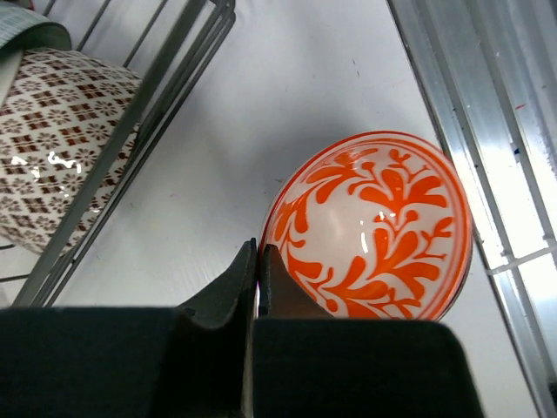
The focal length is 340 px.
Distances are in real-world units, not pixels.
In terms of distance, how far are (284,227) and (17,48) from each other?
0.472 ft

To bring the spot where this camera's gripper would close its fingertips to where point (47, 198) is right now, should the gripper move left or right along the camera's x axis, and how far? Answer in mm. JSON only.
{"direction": "left", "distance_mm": 91}

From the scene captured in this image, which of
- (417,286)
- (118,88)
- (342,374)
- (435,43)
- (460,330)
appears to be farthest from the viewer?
(460,330)

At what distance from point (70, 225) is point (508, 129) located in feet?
0.849

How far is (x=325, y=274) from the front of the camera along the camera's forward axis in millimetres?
192

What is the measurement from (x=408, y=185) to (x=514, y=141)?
4.18 inches

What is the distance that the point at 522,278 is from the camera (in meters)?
0.234

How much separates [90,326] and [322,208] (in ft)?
0.532

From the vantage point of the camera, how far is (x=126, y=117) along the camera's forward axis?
12.3cm

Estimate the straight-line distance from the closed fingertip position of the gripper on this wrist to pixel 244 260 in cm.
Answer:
3.2

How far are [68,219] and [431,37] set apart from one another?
0.233m

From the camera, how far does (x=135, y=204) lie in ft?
0.796

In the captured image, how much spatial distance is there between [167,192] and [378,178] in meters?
0.144

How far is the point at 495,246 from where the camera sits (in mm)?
233

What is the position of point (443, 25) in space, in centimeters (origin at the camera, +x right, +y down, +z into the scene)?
(10.8, -12.0, 21.8)

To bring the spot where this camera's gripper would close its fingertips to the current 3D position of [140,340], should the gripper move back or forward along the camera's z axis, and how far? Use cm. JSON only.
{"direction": "back", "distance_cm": 11.8}

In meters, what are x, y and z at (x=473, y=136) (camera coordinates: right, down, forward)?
(0.132, -0.050, 0.226)

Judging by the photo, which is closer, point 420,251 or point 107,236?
point 420,251

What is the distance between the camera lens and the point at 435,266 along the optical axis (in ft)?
0.582

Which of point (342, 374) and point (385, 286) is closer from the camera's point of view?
point (342, 374)

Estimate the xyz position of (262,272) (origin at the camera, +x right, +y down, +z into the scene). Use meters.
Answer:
(-0.005, 0.020, 0.112)

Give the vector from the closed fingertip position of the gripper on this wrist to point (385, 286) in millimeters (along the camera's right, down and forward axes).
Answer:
(66, 24, 39)

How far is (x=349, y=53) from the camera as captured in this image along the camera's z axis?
0.224 metres

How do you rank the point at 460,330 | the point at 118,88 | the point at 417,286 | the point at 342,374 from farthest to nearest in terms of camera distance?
the point at 460,330 → the point at 417,286 → the point at 118,88 → the point at 342,374

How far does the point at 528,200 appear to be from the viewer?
0.228 metres

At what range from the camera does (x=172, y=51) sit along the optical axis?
0.397 ft
